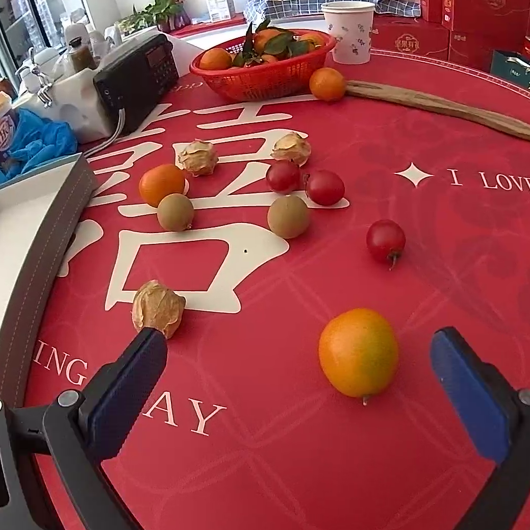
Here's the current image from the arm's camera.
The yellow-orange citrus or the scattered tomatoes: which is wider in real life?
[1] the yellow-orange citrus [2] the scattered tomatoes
1
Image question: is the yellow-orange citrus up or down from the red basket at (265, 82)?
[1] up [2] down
2
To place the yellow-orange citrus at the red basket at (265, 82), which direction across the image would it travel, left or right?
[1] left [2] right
1
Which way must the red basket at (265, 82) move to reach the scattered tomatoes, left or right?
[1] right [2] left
1
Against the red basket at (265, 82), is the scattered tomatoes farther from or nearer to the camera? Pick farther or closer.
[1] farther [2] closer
2
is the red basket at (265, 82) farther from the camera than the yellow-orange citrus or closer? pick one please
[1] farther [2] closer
1
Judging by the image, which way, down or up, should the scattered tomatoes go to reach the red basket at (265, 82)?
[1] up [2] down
1
